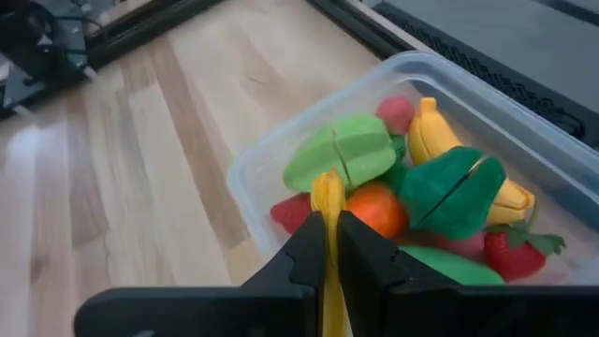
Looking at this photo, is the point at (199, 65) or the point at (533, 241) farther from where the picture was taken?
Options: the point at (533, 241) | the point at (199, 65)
the point at (199, 65)
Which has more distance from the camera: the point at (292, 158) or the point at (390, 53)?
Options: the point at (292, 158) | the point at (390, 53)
the point at (390, 53)
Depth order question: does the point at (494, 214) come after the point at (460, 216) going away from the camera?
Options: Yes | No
Yes
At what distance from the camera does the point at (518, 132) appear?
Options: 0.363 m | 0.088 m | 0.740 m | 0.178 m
0.178 m
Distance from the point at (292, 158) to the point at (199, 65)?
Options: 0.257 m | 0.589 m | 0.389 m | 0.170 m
0.257 m
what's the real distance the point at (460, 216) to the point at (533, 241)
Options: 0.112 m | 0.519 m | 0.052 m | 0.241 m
0.052 m
